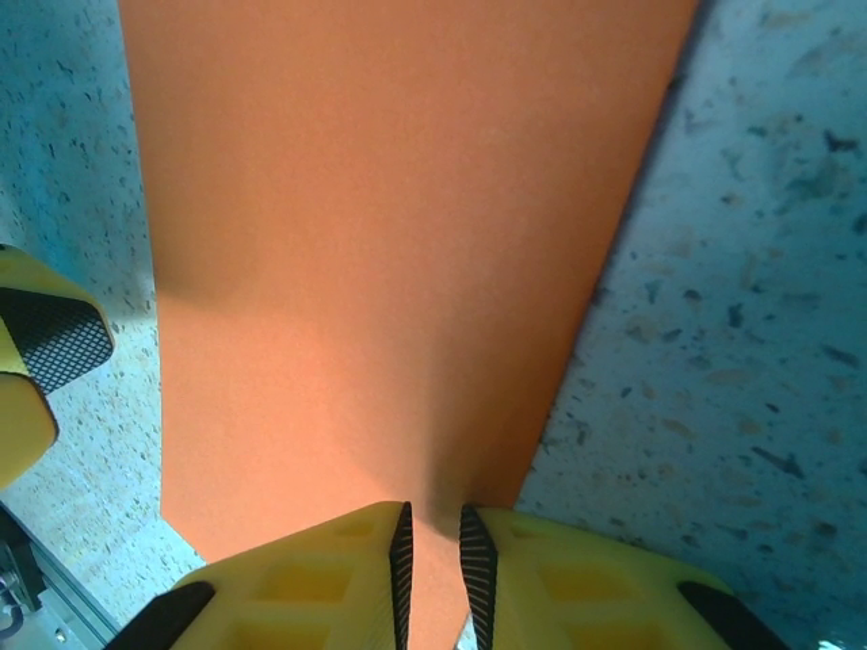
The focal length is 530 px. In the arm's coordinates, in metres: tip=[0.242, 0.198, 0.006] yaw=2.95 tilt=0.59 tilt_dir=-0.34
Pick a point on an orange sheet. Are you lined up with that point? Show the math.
Orange sheet: at (386, 182)
Spot straight below the gripper: (449, 520)
Gap right in the picture ~ -0.010 m
Gap up in the picture ~ 0.058 m
Picture right, in the arm's axes = (cos(yaw), sin(yaw)) = (cos(2.95), sin(2.95)) = (-0.982, 0.190)
Picture up, in the arm's axes = (-sin(yaw), cos(yaw)) = (-0.190, -0.982)
Move = gap right * picture right + gap up * picture up = -0.010 * (-0.982, 0.190) + 0.058 * (-0.190, -0.982) = (-0.001, -0.059) m
New position = tip + move = (0.242, 0.198) + (-0.001, -0.059) = (0.241, 0.139) m
Length of the move = sqrt((-0.001)**2 + (-0.059)**2) = 0.059 m
Lined up (within 0.02 m)? 0.059 >= 0.02, so no
